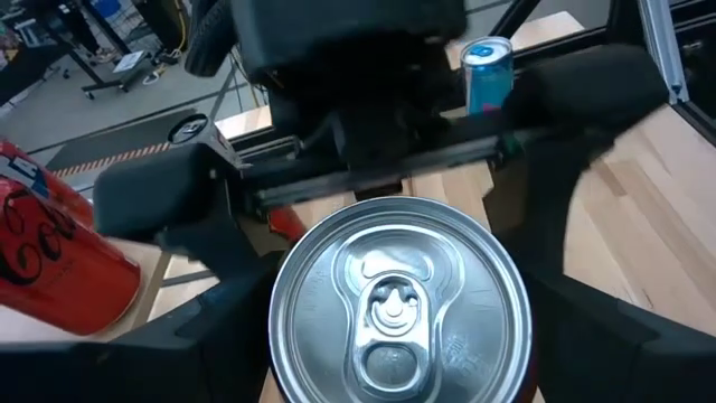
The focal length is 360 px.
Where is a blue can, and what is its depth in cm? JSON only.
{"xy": [486, 57], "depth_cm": 37.2}
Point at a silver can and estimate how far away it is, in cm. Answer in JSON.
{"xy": [401, 322], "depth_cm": 7.2}
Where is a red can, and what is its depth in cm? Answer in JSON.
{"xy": [68, 274], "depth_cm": 23.7}
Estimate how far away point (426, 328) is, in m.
0.07
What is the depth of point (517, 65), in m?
0.55
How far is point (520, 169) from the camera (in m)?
0.12
